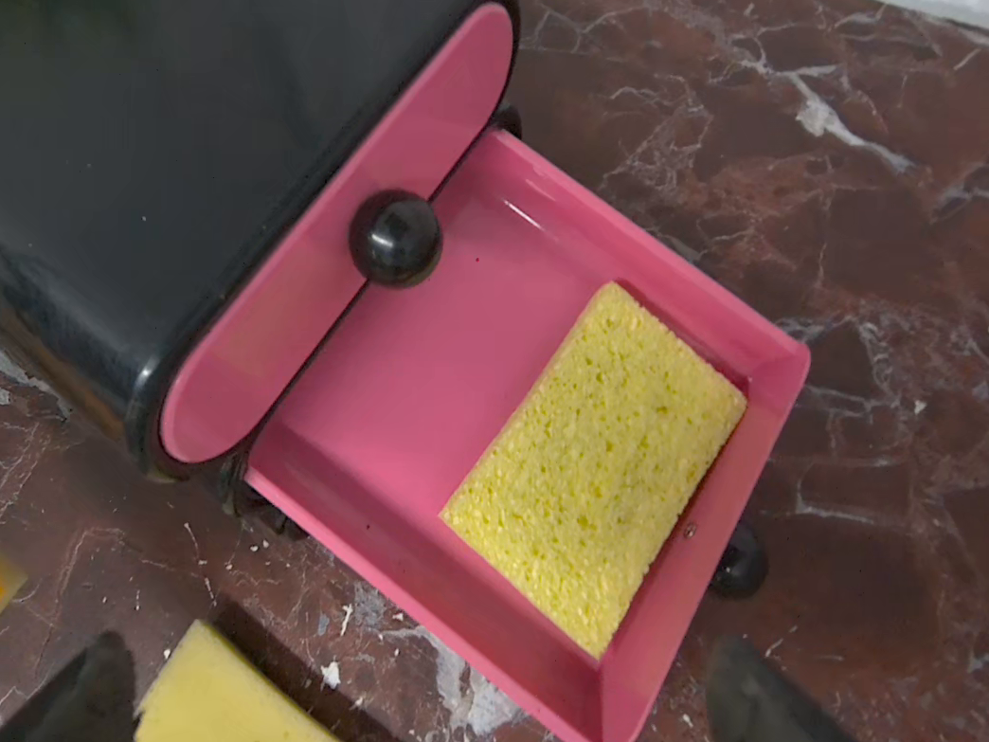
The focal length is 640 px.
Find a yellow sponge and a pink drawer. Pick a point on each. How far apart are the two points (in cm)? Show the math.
Yellow sponge: pixel (598, 462), depth ≈ 26.2 cm
Pink drawer: pixel (412, 355), depth ≈ 28.0 cm
Difference across the image ≈ 8.6 cm
Depth difference = 28.0 − 26.2 = 1.8 cm
Total distance = √(difference across the image² + depth difference²) = √(8.6² + 1.8²) = 8.8 cm
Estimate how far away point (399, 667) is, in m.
0.291
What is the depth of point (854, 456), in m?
0.298
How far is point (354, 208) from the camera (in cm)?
20.1
